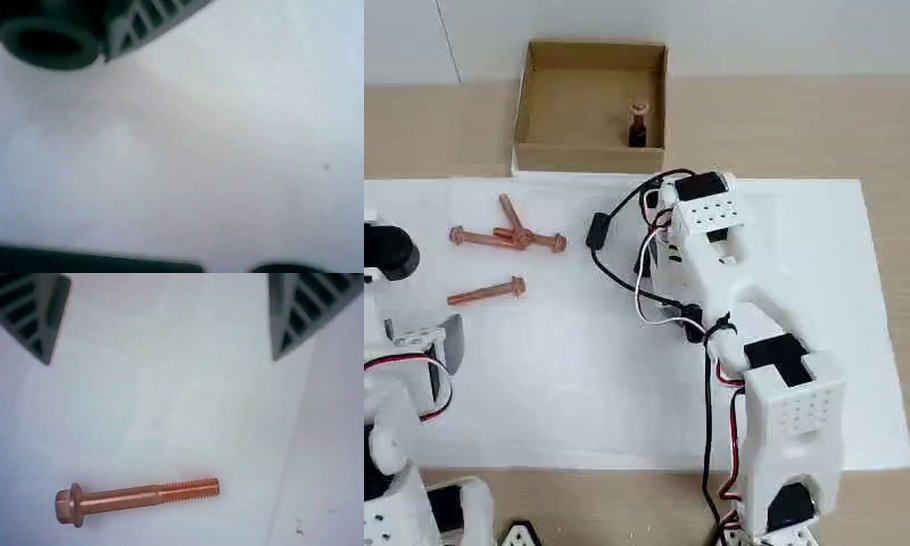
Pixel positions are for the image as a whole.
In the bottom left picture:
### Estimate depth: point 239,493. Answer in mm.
Approximately 245 mm

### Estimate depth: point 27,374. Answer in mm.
Approximately 291 mm

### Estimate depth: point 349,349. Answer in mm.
Approximately 268 mm

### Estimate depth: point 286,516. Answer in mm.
Approximately 237 mm

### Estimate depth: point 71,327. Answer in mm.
Approximately 300 mm

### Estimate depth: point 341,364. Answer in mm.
Approximately 265 mm

